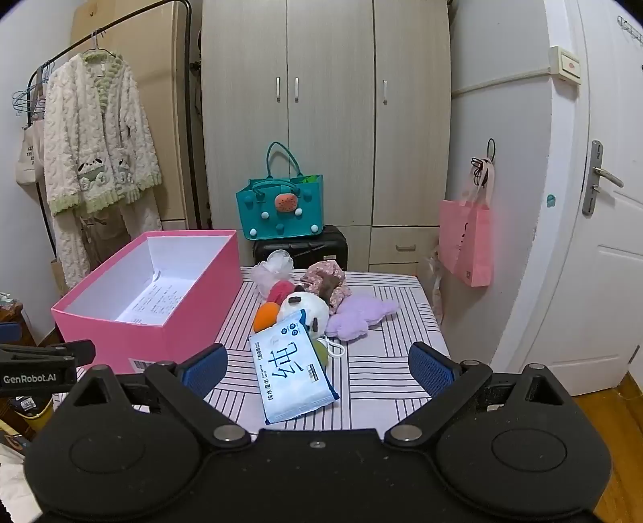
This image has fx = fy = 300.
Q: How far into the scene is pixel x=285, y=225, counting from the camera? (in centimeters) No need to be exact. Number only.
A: 109
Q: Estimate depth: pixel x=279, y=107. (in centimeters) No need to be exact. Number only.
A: 104
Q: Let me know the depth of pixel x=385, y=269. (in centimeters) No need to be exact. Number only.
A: 143
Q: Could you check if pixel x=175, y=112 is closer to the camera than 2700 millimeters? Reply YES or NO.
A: YES.
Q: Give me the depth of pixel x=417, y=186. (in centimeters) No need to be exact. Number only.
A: 123
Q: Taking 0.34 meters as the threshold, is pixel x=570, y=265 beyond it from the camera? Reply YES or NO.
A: YES.
